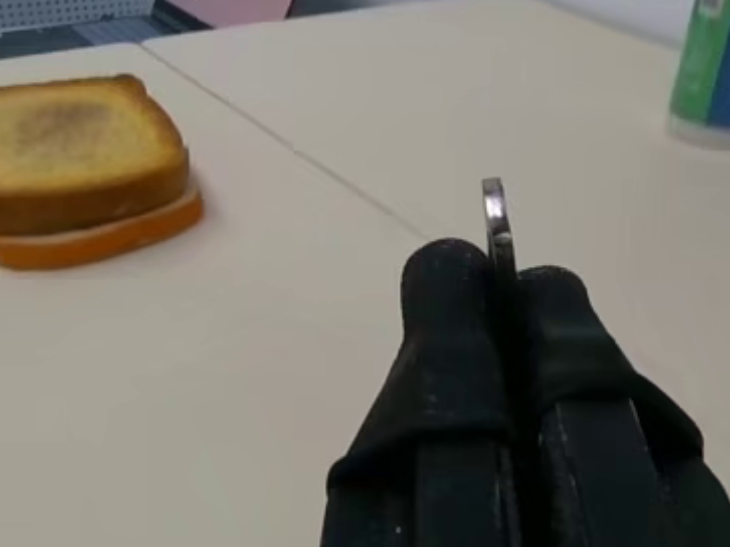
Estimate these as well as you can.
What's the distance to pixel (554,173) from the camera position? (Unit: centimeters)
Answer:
I'd say 43.3 centimetres.
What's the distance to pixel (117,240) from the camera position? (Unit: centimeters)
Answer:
I'd say 34.0 centimetres.
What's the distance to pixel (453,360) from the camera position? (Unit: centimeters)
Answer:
I'd say 7.1 centimetres.
